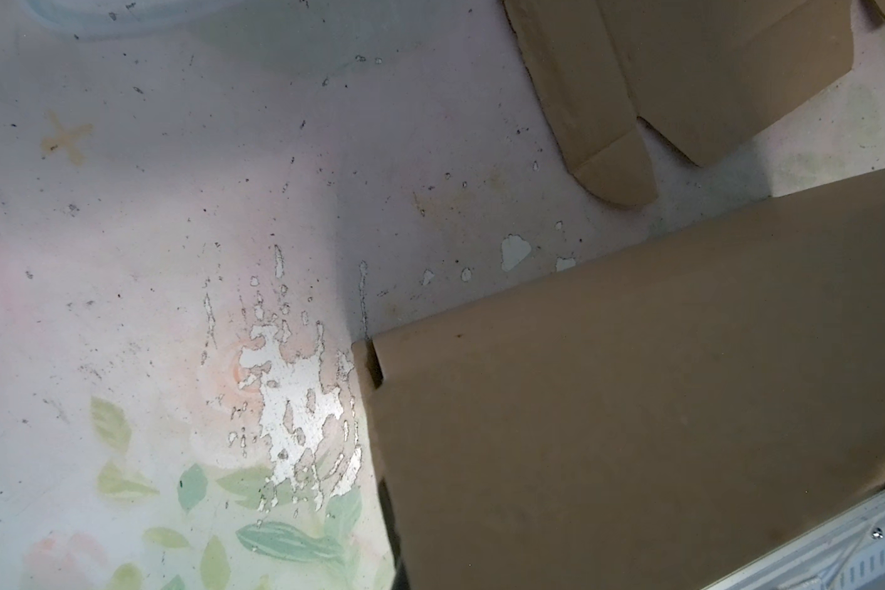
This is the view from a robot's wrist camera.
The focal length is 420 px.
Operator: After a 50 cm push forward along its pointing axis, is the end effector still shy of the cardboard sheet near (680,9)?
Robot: No
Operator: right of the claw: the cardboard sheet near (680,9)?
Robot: Yes
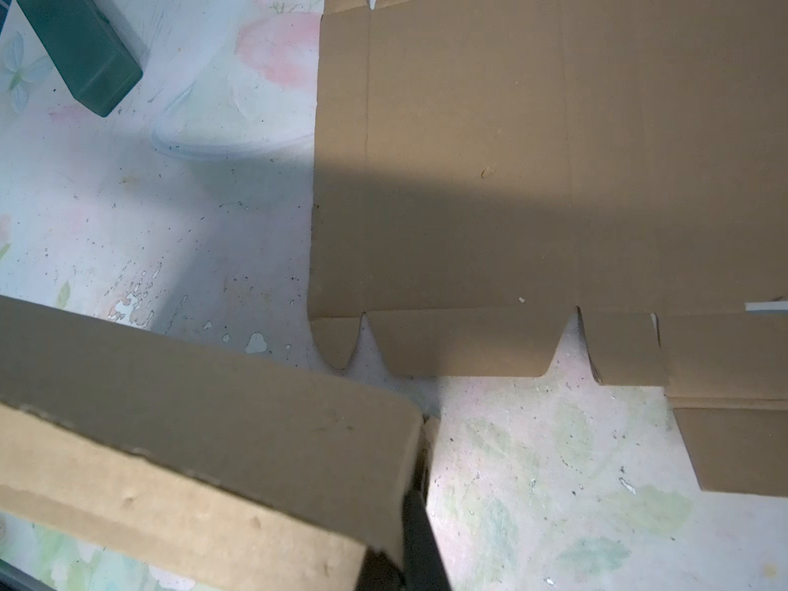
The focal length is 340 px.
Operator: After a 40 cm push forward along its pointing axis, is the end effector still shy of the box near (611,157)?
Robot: No
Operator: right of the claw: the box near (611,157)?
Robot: Yes
